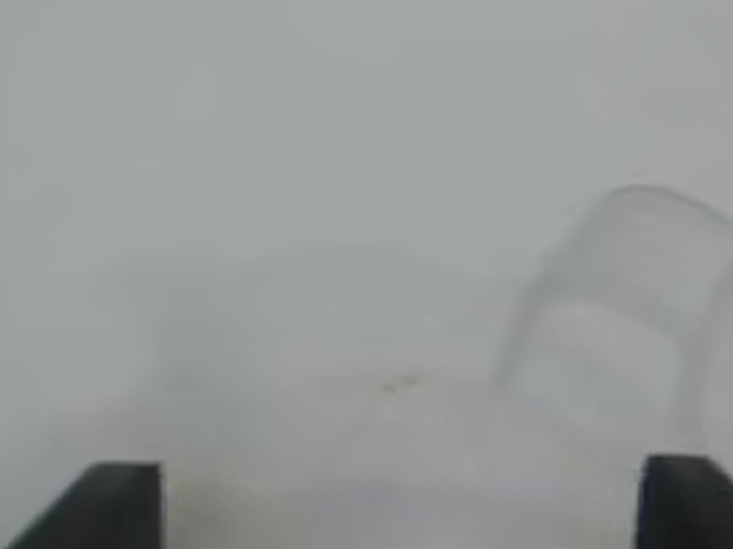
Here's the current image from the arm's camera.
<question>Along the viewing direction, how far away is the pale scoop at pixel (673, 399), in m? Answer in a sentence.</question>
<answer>The distance between the lens and the pale scoop at pixel (673, 399) is 0.238 m.</answer>
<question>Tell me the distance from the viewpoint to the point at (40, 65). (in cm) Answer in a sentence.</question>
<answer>In camera coordinates, the point at (40, 65) has a depth of 29.5 cm.</answer>
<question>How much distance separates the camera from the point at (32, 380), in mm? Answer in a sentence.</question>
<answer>The depth of the point at (32, 380) is 241 mm.</answer>
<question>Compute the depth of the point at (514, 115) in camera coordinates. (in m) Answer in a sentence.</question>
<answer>From the viewpoint of this photo, the point at (514, 115) is 0.285 m away.</answer>
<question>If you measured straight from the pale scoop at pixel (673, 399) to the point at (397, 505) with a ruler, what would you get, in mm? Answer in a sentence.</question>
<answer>The distance from the pale scoop at pixel (673, 399) to the point at (397, 505) is 50 mm.</answer>
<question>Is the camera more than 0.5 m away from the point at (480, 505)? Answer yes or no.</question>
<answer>no</answer>
